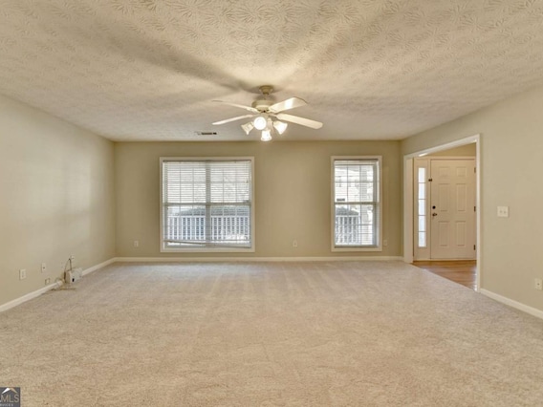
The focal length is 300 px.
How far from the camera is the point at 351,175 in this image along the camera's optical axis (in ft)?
20.3

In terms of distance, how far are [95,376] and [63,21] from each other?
2.39 m

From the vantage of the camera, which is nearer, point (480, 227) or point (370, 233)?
point (480, 227)

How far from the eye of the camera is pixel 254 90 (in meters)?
3.20

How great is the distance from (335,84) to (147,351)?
3.00 m

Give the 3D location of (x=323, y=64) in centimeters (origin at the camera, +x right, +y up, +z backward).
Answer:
(45, 120, -263)

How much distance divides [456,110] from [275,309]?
3449 millimetres

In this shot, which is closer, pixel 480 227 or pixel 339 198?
pixel 480 227

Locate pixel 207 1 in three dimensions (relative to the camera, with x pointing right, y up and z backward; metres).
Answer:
(-0.37, 1.19, -1.78)

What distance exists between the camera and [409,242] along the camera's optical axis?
602cm

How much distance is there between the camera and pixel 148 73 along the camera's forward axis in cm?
278

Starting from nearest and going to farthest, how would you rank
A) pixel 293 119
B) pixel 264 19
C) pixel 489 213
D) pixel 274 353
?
1. pixel 264 19
2. pixel 274 353
3. pixel 293 119
4. pixel 489 213

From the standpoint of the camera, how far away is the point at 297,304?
357 centimetres

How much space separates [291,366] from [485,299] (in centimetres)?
293

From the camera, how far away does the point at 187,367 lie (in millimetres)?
2213

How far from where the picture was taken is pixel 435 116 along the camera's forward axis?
4323mm

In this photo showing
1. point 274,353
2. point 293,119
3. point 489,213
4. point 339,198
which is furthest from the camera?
point 339,198

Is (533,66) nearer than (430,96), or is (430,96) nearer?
(533,66)

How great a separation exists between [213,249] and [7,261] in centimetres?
325

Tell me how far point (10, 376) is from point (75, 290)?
2.20m

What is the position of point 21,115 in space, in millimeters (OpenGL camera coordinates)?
(-3005, 1062, -3601)

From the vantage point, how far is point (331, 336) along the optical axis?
272cm

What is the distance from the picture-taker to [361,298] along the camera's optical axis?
3792mm
